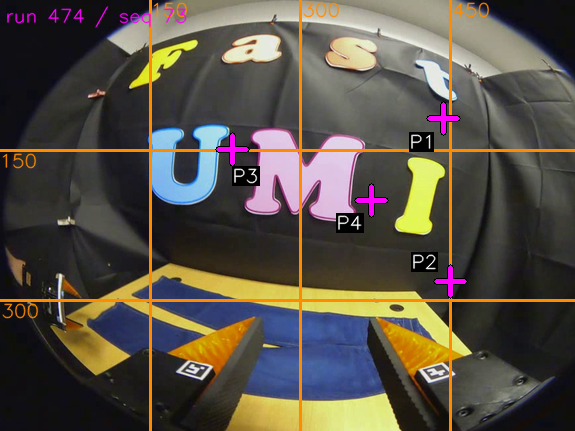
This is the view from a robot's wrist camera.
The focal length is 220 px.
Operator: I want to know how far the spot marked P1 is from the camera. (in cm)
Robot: The depth is 56.0 centimeters.
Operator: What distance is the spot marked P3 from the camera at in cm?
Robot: It's about 66.5 centimeters away.
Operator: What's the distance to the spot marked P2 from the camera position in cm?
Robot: 69.3 centimeters, roughly.
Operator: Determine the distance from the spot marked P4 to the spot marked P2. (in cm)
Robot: 58.9 centimeters
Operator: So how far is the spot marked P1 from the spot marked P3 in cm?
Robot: approx 77.9 centimeters
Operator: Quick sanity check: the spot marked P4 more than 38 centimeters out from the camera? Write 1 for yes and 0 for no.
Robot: 1
